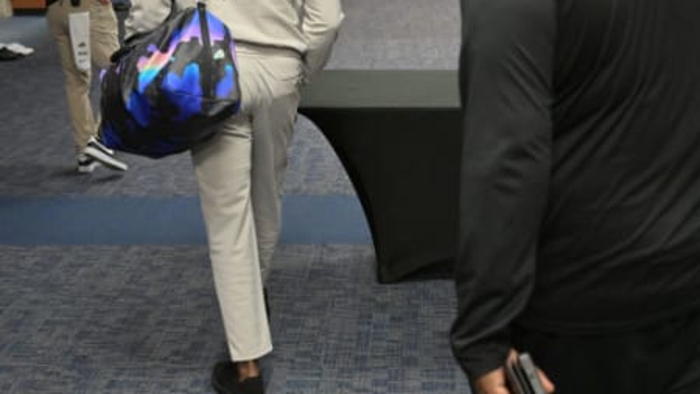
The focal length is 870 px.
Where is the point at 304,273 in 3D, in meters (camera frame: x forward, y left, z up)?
(3.46, 0.18, -0.29)

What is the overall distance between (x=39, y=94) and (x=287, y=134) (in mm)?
4709

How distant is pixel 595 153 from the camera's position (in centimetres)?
109

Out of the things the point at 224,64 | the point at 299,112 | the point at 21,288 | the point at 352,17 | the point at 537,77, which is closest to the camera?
the point at 537,77

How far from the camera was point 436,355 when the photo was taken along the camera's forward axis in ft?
9.29

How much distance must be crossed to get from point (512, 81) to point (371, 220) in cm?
222

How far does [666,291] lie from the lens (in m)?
1.13

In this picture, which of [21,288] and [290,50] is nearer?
[290,50]

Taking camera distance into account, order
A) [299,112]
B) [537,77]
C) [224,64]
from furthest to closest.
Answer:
1. [299,112]
2. [224,64]
3. [537,77]

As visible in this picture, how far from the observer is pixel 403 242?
3242mm

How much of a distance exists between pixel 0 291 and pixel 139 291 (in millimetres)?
534

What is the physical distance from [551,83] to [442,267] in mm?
2290

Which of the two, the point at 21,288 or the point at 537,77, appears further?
the point at 21,288

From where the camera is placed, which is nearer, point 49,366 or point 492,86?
point 492,86

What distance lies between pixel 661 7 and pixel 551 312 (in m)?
0.42

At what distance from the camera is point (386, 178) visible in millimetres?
3084

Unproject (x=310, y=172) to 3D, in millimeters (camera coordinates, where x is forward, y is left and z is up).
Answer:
(4709, 212, 138)

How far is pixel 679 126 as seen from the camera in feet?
3.60

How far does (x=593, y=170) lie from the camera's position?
1095 mm

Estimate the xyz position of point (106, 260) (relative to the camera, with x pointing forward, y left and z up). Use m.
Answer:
(3.63, 1.00, -0.26)

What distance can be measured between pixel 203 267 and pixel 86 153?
149 cm

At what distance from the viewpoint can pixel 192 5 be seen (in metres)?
2.36

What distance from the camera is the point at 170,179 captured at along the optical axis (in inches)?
182
